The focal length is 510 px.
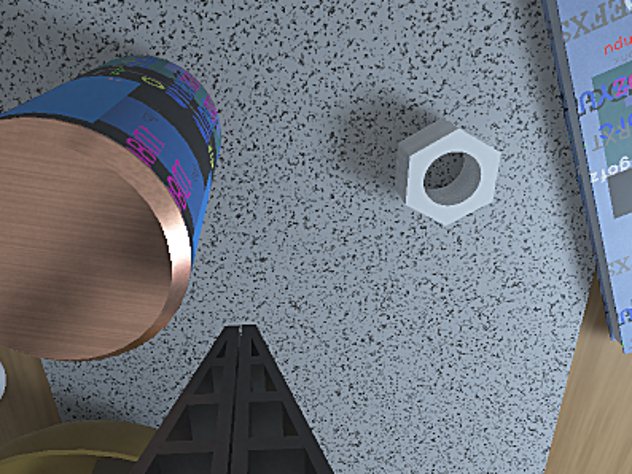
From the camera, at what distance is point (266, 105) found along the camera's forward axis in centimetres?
22.3

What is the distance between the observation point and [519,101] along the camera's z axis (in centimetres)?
23.5

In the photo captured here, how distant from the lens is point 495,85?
0.230m

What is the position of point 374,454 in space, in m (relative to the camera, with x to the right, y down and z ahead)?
(0.036, 0.137, 0.327)

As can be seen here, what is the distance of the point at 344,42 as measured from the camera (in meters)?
0.215

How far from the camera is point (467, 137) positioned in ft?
0.715

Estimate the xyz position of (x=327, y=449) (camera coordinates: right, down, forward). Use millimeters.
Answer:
(6, 133, 321)

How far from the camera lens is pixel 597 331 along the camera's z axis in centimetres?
30.0

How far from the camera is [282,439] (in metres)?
0.104

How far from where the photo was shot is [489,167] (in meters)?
0.225

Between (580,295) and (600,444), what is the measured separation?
12.2cm
